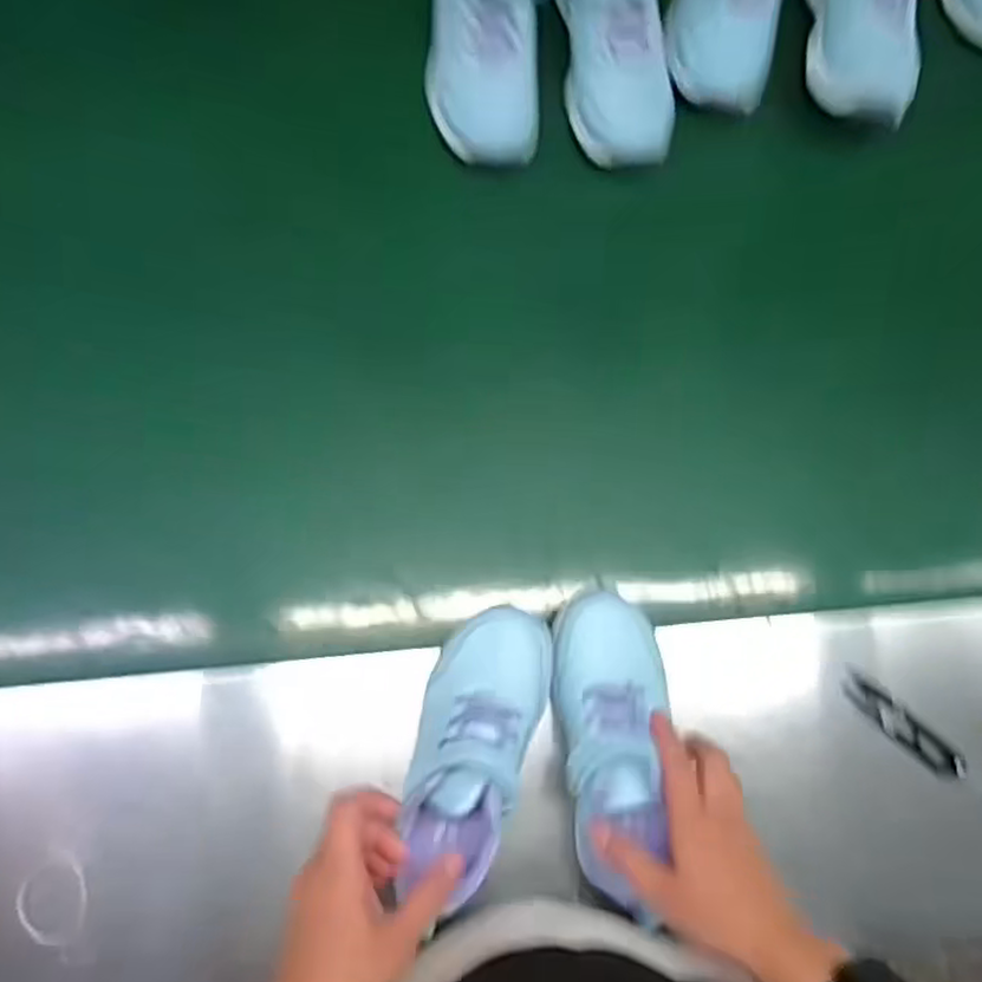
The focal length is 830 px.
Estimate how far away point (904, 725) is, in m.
0.603
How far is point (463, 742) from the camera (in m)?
0.506
